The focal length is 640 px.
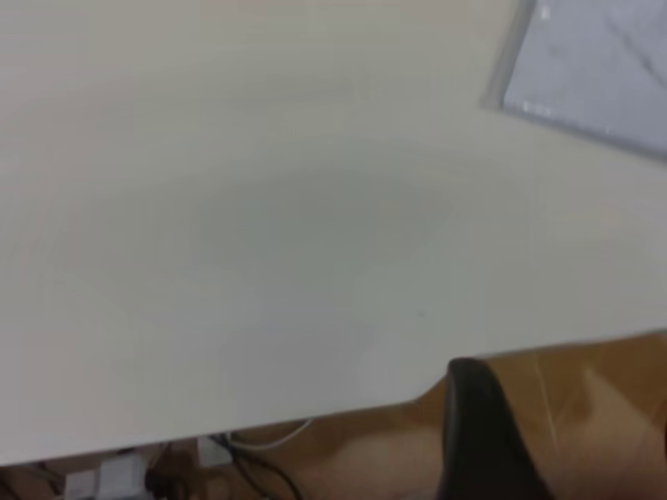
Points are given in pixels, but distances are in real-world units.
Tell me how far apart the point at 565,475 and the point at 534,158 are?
956mm

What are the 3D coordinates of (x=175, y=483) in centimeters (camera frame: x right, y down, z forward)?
(-31.0, 42.7, 121.2)

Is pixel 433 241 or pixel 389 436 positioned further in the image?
pixel 389 436

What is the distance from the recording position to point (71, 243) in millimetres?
458

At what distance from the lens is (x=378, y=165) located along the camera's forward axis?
478 mm

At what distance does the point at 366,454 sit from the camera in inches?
48.75

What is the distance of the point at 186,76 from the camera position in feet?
1.621

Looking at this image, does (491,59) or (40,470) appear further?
(40,470)

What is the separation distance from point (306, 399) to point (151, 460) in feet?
2.985

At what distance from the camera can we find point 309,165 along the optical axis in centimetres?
47.7

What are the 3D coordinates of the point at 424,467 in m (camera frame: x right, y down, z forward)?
(0.162, 0.406, 1.239)

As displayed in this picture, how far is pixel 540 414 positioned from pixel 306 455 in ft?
1.540

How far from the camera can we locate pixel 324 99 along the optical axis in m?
0.491

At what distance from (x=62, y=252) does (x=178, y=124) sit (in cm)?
12.6

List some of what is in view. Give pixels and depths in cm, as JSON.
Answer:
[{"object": "bag", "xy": [594, 63], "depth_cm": 49.9}]

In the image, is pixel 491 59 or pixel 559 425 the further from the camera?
pixel 559 425

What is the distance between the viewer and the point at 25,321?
0.443 m

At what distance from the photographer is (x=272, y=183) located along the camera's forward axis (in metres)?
0.473
